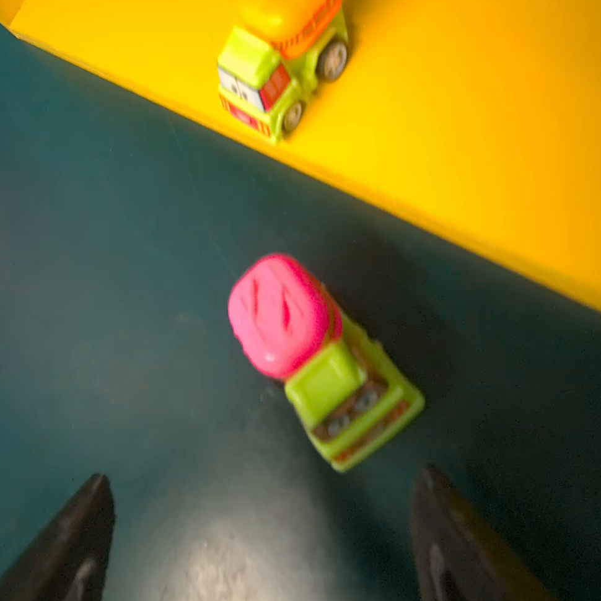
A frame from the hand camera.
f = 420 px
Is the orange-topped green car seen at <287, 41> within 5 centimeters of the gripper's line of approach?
nope

